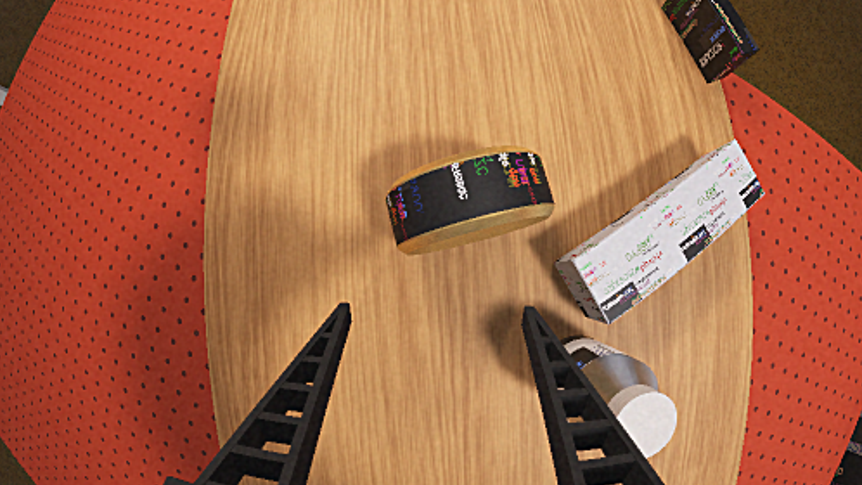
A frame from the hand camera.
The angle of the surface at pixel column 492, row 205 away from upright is 82 deg.
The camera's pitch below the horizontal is 84 deg.
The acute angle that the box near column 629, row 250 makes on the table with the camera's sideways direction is 31 deg.
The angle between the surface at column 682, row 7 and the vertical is 0 deg.
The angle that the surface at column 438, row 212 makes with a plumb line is 67 deg.
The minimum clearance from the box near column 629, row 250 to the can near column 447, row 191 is 2.6 centimetres.
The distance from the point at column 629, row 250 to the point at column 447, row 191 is 10.9 centimetres.
